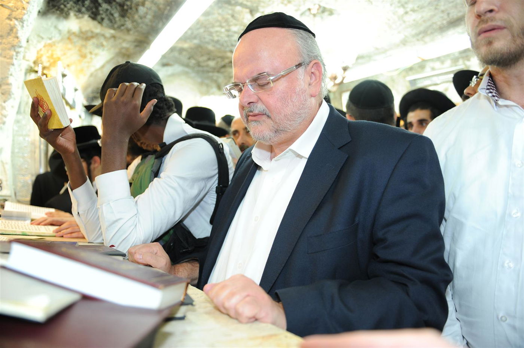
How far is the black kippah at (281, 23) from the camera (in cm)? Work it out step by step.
Edges: (238, 37), (315, 34)
True span ≈ 16.2 cm
Span in pixels = √((315 − 238)² + (37 − 34)²) = 77 px
Focal length ≈ 350 px
Distance from the camera = focal length × true span ÷ span in pixels = 350 × 16.2 ÷ 77 = 73.6 cm
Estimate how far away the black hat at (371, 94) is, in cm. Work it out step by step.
Edges: (348, 96), (393, 96)
True span ≈ 15.3 cm
Span in pixels = 393 − 348 = 45 px
Distance from the camera = focal length × true span ÷ span in pixels = 350 × 15.3 ÷ 45 = 119.0 cm
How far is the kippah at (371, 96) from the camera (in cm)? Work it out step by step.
Edges: (348, 96), (393, 96)
True span ≈ 15.2 cm
Span in pixels = 393 − 348 = 45 px
Distance from the camera = focal length × true span ÷ span in pixels = 350 × 15.2 ÷ 45 = 118.2 cm
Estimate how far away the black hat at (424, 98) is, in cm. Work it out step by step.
Edges: (399, 113), (454, 103)
True span ≈ 24.9 cm
Span in pixels = √((454 − 399)² + (113 − 103)²) = 56 px
Distance from the camera = focal length × true span ÷ span in pixels = 350 × 24.9 ÷ 56 = 155.6 cm
